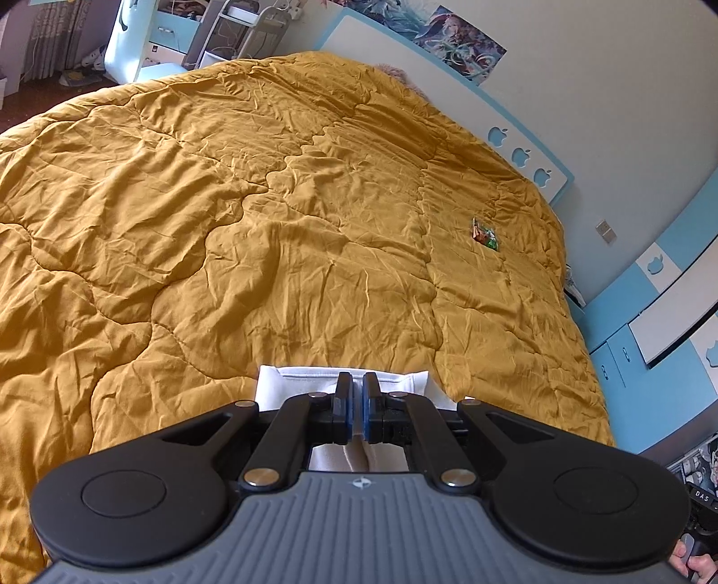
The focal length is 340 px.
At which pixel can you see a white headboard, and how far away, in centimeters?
(449, 90), 139.5 centimeters

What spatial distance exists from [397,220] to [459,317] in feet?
0.888

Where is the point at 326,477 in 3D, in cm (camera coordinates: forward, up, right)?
(6.1, -3.6, -0.7)

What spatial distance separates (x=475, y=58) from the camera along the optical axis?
4.241ft

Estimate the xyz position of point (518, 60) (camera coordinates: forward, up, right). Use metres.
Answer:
(1.241, 1.226, 0.810)

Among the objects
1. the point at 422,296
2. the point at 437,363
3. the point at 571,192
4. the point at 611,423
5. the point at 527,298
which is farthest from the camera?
the point at 571,192

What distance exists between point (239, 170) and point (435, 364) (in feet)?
1.439

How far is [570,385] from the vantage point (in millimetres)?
687

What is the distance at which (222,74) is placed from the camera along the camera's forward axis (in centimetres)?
71.0

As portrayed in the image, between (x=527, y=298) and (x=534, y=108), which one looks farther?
(x=534, y=108)

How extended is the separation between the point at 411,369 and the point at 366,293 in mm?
122

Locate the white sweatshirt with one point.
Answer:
[405, 381]

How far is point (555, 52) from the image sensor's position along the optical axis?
115.1cm

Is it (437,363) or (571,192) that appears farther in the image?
(571,192)

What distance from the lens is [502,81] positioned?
4.389 feet

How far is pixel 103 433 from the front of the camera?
183mm

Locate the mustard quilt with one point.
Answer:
(225, 224)

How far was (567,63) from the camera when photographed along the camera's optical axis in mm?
1167

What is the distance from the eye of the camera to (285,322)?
1.176 feet

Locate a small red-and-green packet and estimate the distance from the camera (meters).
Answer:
(484, 234), 1.029 meters

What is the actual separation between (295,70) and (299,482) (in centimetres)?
131.7
